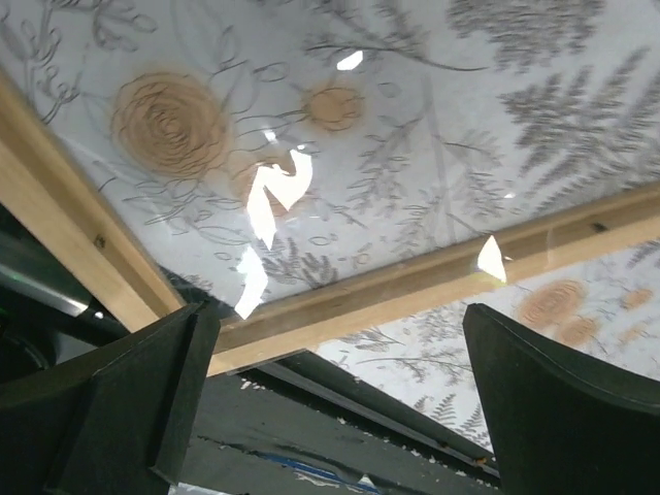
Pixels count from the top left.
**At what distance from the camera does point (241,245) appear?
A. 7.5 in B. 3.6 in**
A

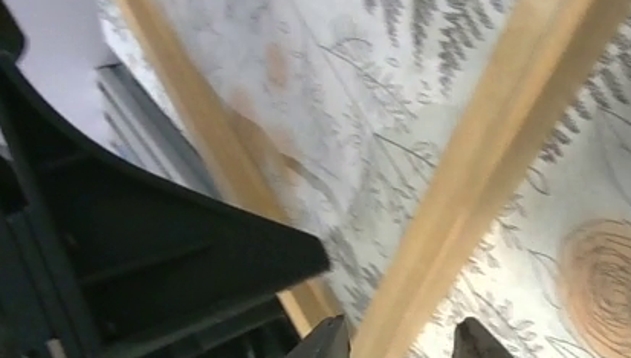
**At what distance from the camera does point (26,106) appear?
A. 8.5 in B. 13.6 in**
A

